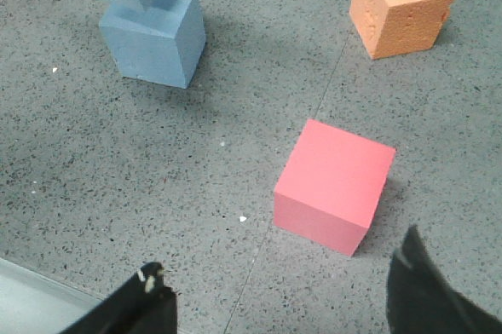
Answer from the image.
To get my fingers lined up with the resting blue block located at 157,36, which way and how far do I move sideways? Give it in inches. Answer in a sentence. Lining my fingers up with the resting blue block located at 157,36 takes a sideways move of 3.6in to the left.
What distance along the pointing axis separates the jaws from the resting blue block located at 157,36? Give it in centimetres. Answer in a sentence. Along where the gripper points, the separation between its tips and the resting blue block located at 157,36 is 24.0cm.
